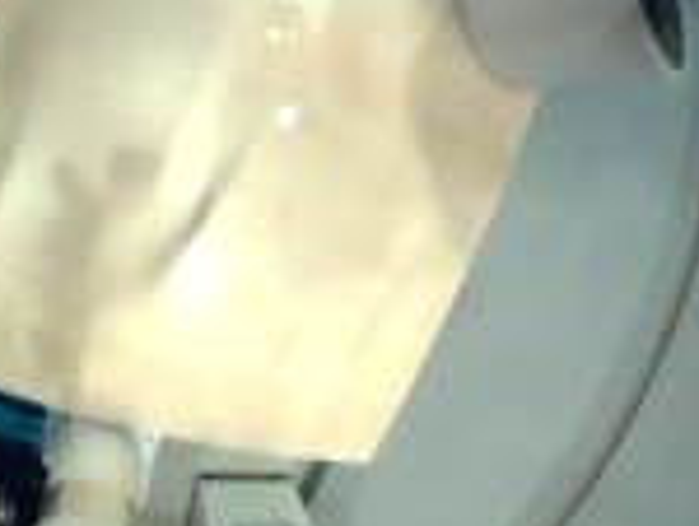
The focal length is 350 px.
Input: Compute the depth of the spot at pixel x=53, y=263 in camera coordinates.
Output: approx. 245 millimeters
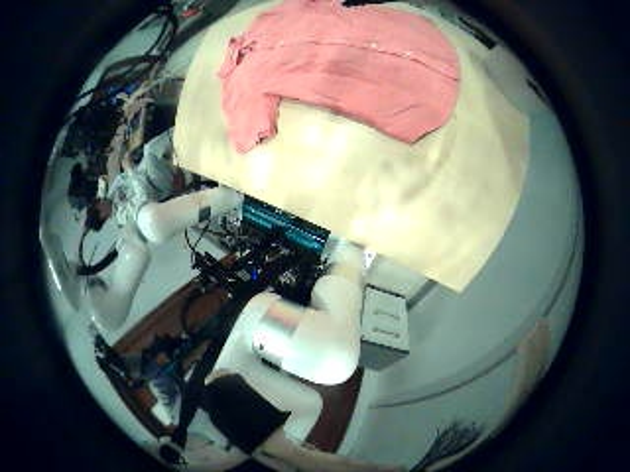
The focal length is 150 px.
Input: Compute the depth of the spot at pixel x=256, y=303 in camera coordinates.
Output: approx. 183 millimeters
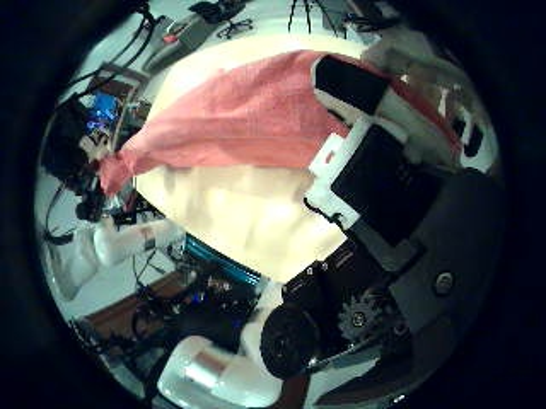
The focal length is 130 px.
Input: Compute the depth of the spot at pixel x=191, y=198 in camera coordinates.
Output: approx. 353 millimeters
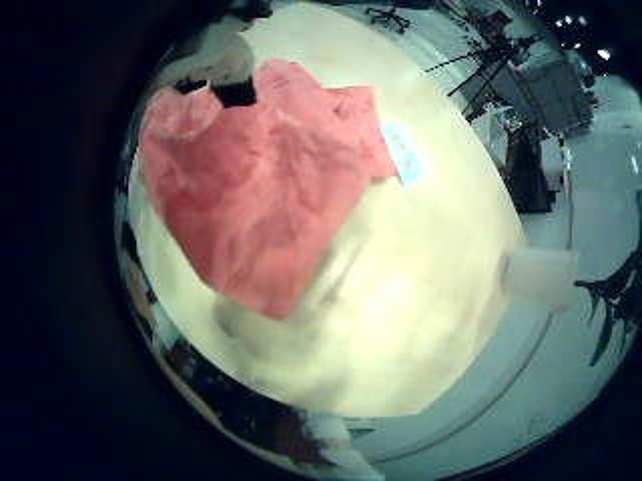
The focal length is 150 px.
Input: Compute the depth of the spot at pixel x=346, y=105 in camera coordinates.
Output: approx. 179 millimeters
